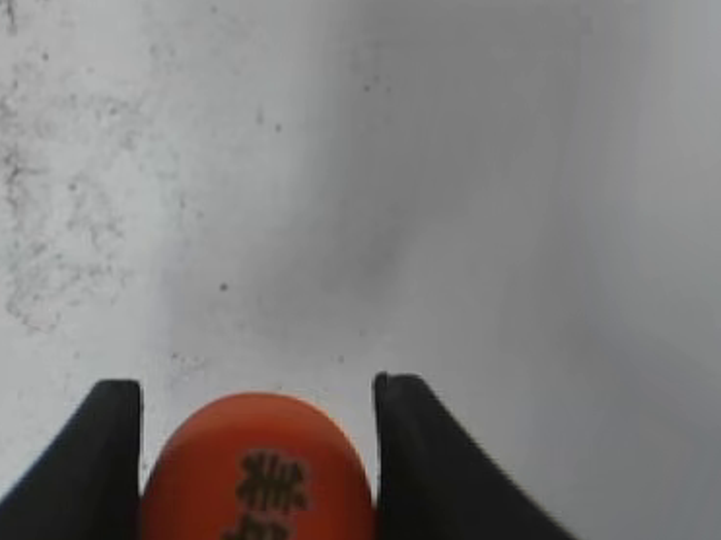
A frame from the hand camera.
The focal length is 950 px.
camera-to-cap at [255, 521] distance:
104 millimetres
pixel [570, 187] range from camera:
160 millimetres
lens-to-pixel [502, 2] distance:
156 millimetres
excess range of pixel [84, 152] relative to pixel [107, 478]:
66 millimetres
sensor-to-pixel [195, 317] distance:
162 millimetres
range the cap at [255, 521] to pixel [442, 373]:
65 millimetres
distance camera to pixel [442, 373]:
164 millimetres
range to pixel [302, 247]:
161 millimetres
